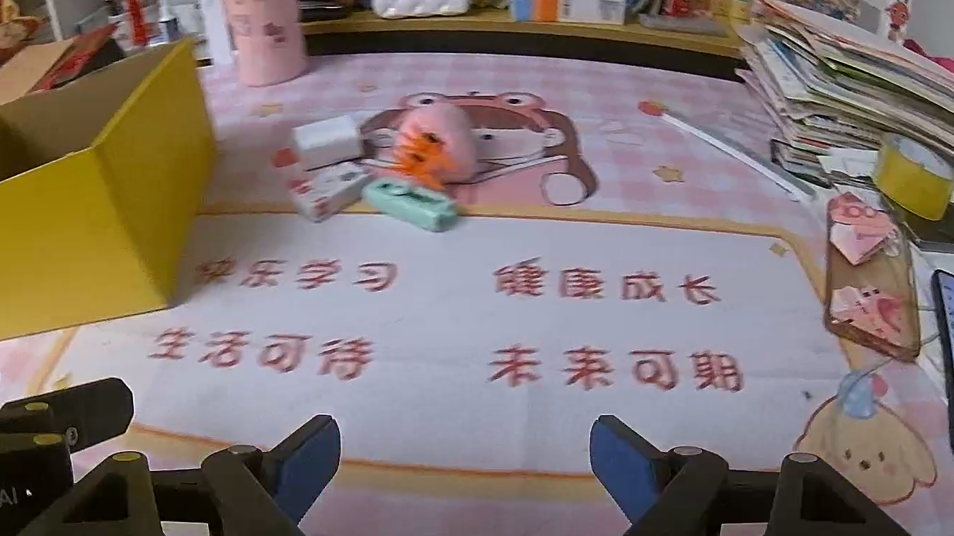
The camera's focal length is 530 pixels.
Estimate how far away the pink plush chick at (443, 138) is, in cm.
39.8
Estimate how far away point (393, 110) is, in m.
0.500
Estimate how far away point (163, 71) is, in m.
0.312
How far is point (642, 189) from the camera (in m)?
0.390
